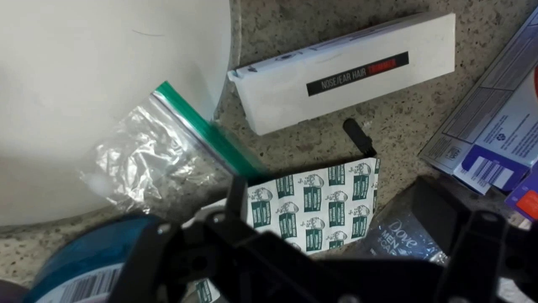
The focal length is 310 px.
Operator: I need the length of the white trimmer box at 344,75.
[1] 12 inches
[2] 6 inches
[3] 22 inches
Robot: [2] 6 inches
Operator: Identify whichever of the Dove package at 395,237 and the white trimmer box at 344,75 lies farther from the camera.
[1] the Dove package
[2] the white trimmer box
Robot: [1] the Dove package
Operator: need width of the white trimmer box at 344,75
[1] 1 inch
[2] 2 inches
Robot: [2] 2 inches
Operator: i need the depth for the white-and-green blister sheet at 312,211
[1] 27 inches
[2] 17 inches
[3] 11 inches
Robot: [3] 11 inches
